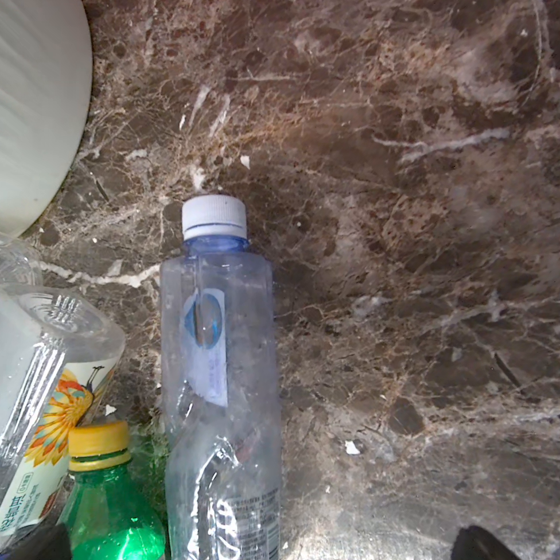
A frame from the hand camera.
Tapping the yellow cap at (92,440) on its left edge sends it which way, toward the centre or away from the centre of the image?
Toward the centre.
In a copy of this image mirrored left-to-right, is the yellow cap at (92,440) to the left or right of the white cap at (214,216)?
Right.
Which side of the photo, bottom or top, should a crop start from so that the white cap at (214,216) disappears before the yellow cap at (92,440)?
Top.
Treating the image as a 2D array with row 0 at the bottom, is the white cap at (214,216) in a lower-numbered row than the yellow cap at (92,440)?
No.
